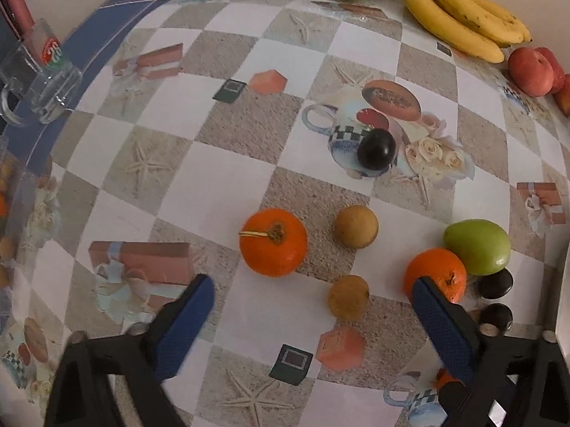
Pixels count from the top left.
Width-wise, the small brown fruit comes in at 2.3 cm.
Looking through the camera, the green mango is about 12.8 cm away.
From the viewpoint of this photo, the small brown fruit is 12.7 cm away.
